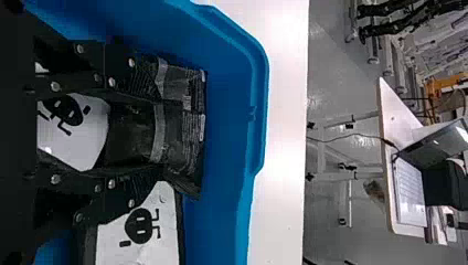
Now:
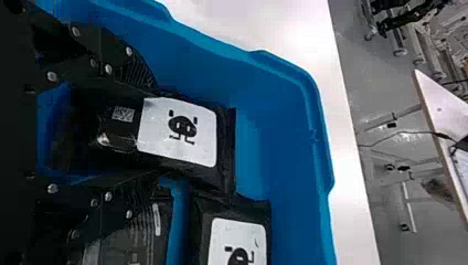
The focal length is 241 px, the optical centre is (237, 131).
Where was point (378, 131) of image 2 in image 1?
[336, 131]
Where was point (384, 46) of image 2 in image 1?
[360, 52]
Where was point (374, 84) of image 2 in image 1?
[344, 86]
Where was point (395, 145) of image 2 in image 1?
[349, 145]
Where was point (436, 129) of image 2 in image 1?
[385, 136]
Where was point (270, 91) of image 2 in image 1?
[217, 56]
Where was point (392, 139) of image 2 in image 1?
[347, 139]
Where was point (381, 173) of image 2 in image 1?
[332, 170]
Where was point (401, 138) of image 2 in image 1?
[355, 140]
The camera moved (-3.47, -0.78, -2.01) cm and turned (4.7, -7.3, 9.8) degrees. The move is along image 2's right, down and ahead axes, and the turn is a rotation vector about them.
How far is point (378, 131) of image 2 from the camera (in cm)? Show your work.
In image 1: (336, 131)
Lens distortion: small
Corrected for the turn = (336, 131) rotated by (-4.7, 7.3, -9.8) degrees = (374, 131)
Parallax in x = 374 - 378 = -4 px, too small to triangulate
Depth ≈ 211.8 cm
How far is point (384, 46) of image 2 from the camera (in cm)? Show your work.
In image 1: (360, 52)
Lens distortion: small
Corrected for the turn = (360, 52) rotated by (-4.7, 7.3, -9.8) degrees = (382, 45)
Parallax in x = 382 - 384 = -2 px, too small to triangulate
Depth ≈ 284.0 cm
